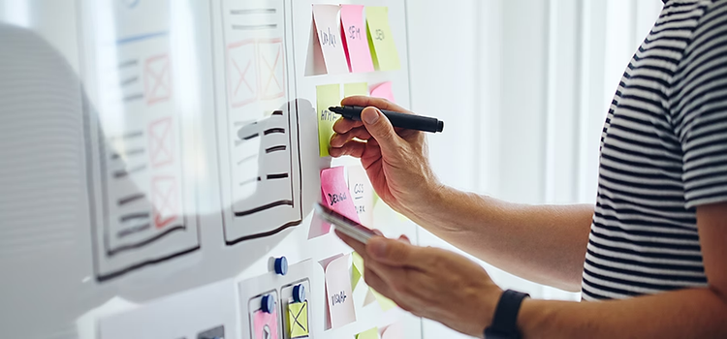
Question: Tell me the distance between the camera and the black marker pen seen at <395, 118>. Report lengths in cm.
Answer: 111.6 centimeters

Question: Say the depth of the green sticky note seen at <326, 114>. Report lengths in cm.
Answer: 111.8 centimeters

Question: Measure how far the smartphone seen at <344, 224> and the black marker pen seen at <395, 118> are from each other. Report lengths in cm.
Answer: 21.5 centimeters

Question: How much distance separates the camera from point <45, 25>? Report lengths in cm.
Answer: 85.2 centimeters

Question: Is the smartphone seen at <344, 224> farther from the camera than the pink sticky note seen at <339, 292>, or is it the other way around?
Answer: The pink sticky note

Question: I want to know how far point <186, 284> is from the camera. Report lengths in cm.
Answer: 96.6 centimeters

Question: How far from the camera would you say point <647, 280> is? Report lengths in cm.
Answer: 95.0 centimeters

